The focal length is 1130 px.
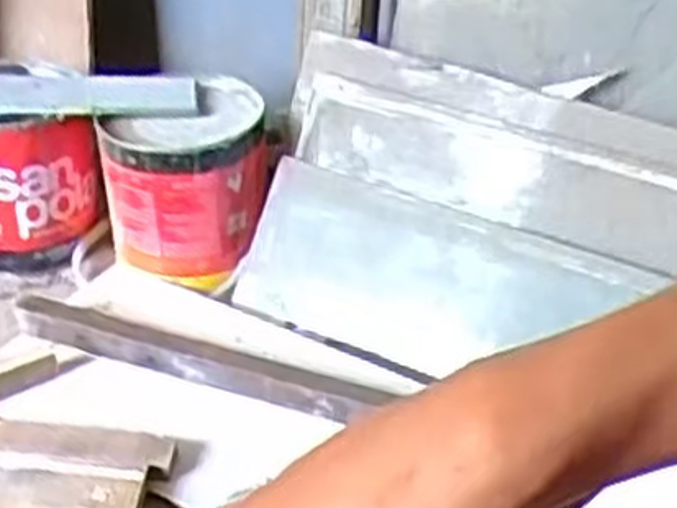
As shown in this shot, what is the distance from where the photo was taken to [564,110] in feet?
3.110

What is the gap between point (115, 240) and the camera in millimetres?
1050

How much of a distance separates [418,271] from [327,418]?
15.3 cm

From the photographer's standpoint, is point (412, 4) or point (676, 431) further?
point (412, 4)

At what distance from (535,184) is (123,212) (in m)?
0.355

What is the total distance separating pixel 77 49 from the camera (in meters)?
1.108

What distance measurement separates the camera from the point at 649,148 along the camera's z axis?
920 mm

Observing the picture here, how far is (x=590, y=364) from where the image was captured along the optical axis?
0.871 ft

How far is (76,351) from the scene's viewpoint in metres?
0.935

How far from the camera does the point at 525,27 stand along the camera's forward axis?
0.947m

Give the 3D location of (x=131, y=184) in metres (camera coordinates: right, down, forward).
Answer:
(-0.175, -0.058, 0.967)

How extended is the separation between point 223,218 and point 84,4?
25.9cm

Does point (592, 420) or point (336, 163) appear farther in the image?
point (336, 163)

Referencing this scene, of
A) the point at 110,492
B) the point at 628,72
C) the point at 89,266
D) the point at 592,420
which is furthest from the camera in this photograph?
the point at 89,266

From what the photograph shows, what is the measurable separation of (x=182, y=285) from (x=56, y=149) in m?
0.163

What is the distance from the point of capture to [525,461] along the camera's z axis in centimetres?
26.0

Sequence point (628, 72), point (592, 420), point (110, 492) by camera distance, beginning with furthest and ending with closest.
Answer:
1. point (628, 72)
2. point (110, 492)
3. point (592, 420)

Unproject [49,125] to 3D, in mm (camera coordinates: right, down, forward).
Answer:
(-246, -109, 980)

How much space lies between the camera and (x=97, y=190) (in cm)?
103.4

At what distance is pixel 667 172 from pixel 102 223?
50.6 cm

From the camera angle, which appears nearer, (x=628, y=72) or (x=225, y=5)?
(x=628, y=72)

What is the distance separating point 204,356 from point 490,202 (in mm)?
273

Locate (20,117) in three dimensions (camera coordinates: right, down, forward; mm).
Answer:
(-271, -116, 981)
